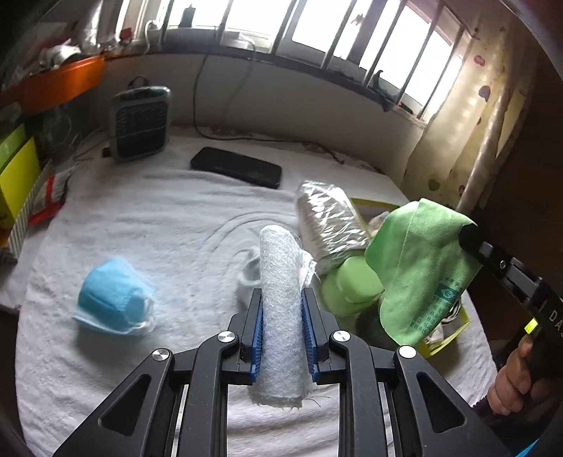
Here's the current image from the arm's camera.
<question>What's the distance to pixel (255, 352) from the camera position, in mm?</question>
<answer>Around 74 mm.</answer>
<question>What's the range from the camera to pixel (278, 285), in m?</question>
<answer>0.104 m or so.</answer>
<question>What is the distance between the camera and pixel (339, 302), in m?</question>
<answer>I'd say 0.214 m.</answer>
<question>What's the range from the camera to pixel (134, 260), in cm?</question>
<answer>20.2 cm from the camera.</answer>
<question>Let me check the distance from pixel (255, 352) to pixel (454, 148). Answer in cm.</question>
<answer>My estimate is 85.3 cm.</answer>
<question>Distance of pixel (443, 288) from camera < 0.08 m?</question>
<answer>nope</answer>
